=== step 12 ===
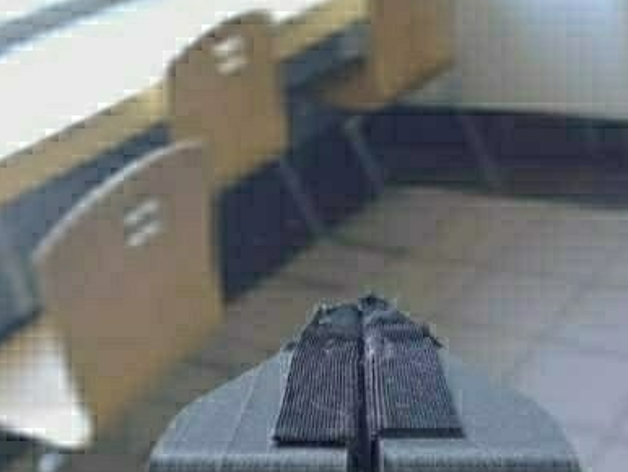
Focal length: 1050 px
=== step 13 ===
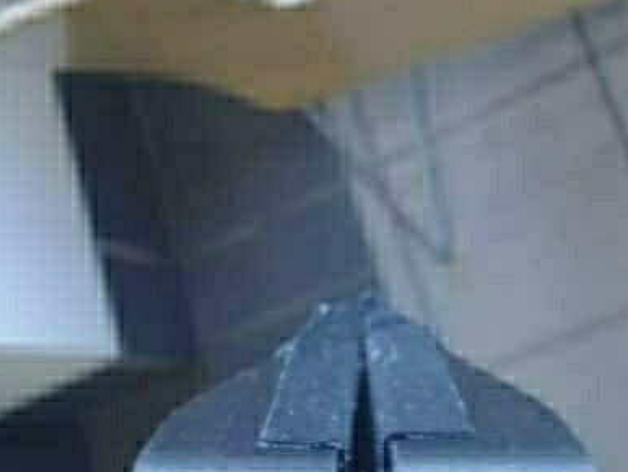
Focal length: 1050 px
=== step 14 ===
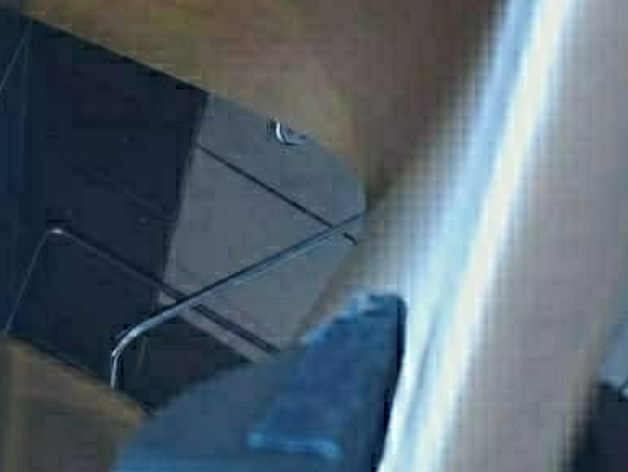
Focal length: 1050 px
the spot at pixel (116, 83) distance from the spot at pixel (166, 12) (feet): 1.8
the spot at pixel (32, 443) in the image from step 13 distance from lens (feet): 4.4
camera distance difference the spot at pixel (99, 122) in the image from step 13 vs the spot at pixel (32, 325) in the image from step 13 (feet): 0.9
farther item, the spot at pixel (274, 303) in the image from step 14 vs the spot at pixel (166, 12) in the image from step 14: spot at pixel (274, 303) in the image from step 14
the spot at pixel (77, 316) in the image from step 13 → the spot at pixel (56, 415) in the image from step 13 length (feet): 0.7
